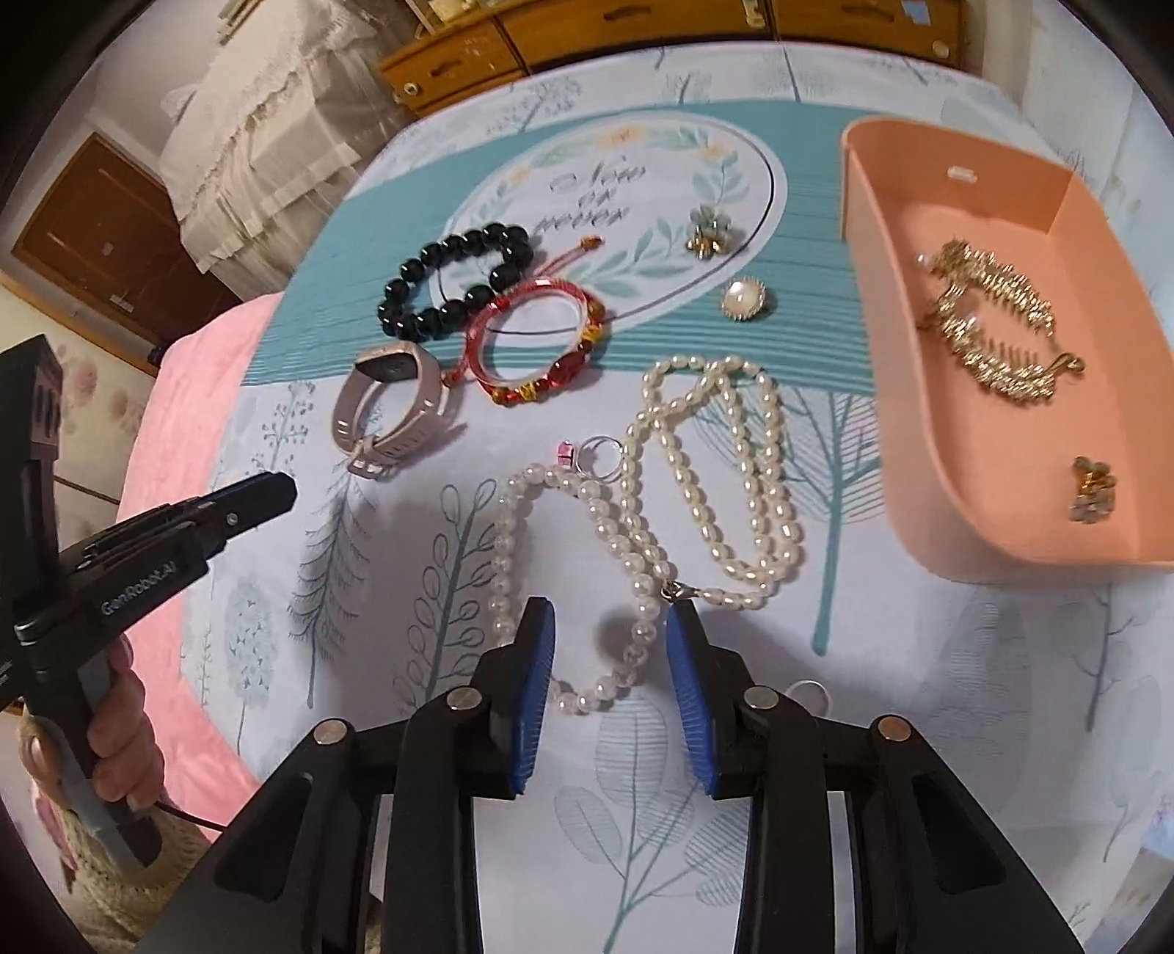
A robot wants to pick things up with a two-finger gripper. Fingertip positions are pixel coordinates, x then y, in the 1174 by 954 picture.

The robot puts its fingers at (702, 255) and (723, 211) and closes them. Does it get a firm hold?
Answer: Yes

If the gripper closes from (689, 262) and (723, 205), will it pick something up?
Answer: Yes

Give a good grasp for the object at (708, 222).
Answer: [[701, 251], [717, 213]]

